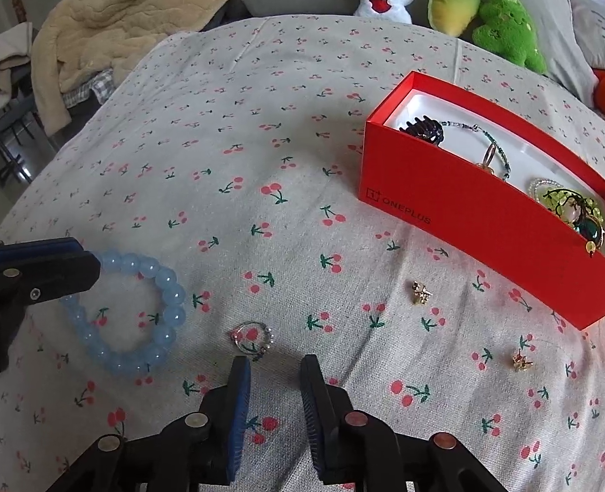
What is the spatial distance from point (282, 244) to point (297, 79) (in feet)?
0.726

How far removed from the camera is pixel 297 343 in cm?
12.1

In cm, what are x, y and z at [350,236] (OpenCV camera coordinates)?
(2.6, -0.5, 15.3)

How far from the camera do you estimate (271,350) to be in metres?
0.120

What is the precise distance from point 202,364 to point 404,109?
183 millimetres

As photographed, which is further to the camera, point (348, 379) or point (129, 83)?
point (129, 83)

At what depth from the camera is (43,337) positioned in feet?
0.405

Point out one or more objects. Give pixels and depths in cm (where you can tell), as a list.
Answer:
- small silver ring (251, 335)
- red box (455, 207): 13.4 cm

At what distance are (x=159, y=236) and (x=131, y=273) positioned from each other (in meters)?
0.029

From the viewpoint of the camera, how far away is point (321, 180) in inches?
7.03

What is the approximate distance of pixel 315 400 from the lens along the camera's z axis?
8.1 cm

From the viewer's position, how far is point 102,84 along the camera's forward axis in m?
0.538

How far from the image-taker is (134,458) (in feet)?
0.167

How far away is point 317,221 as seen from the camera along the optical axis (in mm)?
158

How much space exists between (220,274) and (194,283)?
0.048 ft

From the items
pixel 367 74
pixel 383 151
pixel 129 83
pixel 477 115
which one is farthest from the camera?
pixel 129 83

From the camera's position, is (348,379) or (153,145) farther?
(153,145)

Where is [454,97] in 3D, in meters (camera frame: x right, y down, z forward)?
(0.106, -0.106, 0.165)
